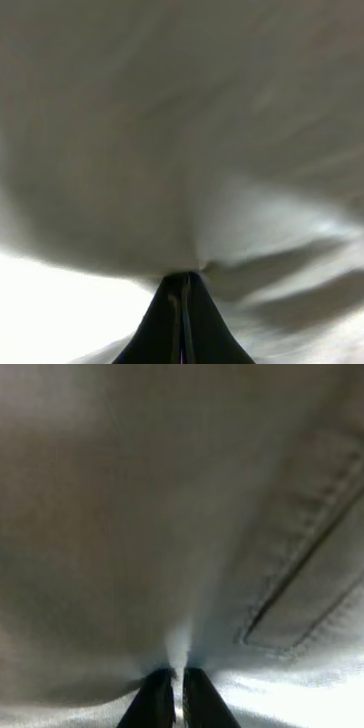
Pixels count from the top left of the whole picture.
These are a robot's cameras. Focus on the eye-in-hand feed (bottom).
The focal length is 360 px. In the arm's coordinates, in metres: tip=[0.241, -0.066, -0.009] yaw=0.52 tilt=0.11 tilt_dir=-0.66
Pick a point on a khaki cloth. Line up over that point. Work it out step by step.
Khaki cloth: pixel (44, 528)
Going straight down, the gripper lands at: (172, 670)
Offset right in the picture: about -0.027 m
Offset up in the picture: about 0.045 m
Picture right, in the arm's axes = (cos(yaw), sin(yaw)) = (cos(0.52), sin(0.52)) = (0.868, 0.497)
Picture up, in the arm's axes = (-sin(yaw), cos(yaw)) = (-0.497, 0.868)
Move = offset right * picture right + offset up * picture up = -0.027 * (0.868, 0.497) + 0.045 * (-0.497, 0.868) = (-0.046, 0.026) m
New position = tip + move = (0.241, -0.066) + (-0.046, 0.026) = (0.195, -0.040) m
Length of the move = sqrt((-0.046)^2 + 0.026^2) = 0.053 m
Lined up to begin with (within 0.02 m)? 0.053 >= 0.02, so no
